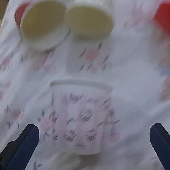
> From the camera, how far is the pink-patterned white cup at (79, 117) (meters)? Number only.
0.137
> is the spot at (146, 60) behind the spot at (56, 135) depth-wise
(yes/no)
yes
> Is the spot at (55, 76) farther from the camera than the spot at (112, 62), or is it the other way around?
spot at (55, 76)
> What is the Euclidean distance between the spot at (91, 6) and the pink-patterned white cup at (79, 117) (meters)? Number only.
0.131
